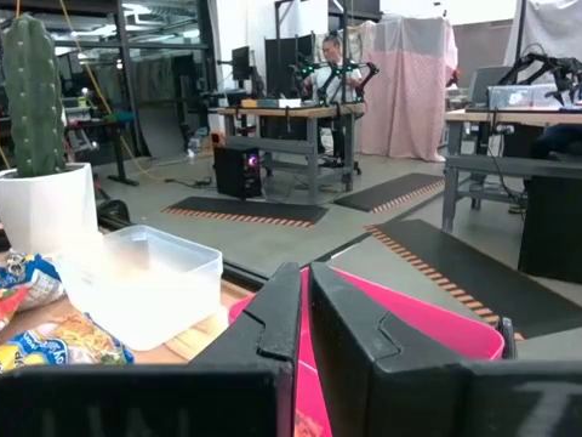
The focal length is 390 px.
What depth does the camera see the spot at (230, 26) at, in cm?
511.1 cm

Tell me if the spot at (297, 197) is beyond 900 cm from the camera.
no

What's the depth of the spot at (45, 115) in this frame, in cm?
53.3 cm

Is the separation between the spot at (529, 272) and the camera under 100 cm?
no

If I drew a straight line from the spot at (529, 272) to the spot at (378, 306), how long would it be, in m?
2.656 m

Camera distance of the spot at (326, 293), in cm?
8.5 cm

